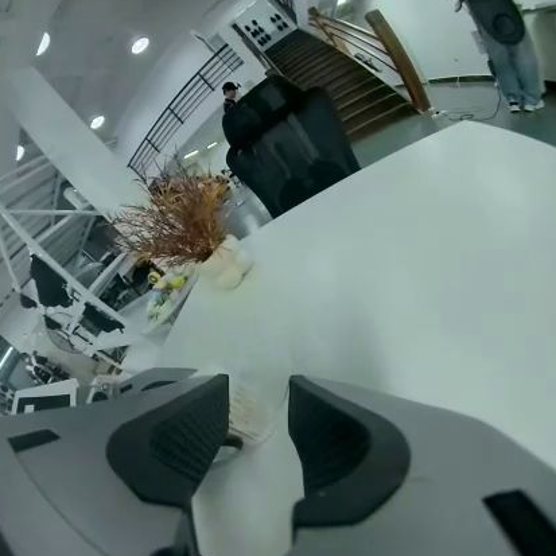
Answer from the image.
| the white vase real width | 0.083 m |
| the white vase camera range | 0.378 m |
